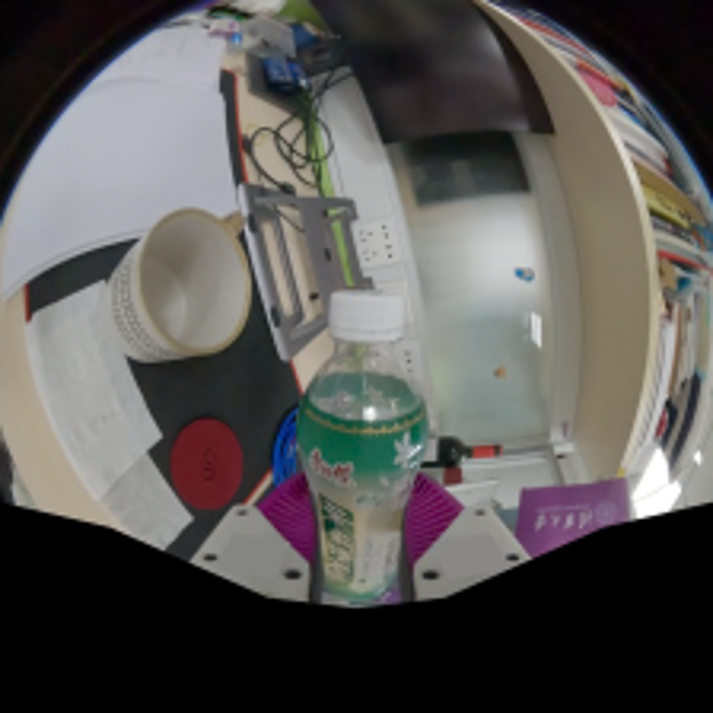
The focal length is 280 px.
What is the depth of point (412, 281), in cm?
48.1
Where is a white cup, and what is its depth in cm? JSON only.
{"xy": [183, 291], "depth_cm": 19.1}
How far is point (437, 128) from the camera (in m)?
0.32
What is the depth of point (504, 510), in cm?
38.9
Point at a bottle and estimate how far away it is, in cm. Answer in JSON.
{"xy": [361, 428], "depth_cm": 9.0}
